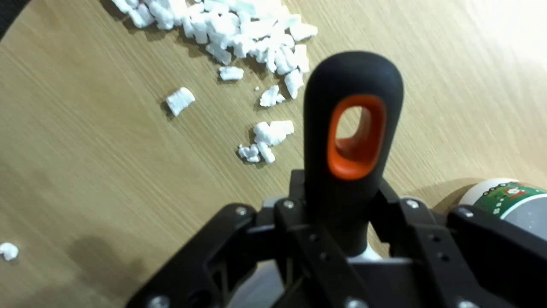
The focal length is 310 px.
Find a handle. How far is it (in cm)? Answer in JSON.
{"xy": [356, 79], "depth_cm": 10.0}
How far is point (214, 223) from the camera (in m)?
0.112
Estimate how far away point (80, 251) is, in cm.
42.5
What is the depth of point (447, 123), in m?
0.424
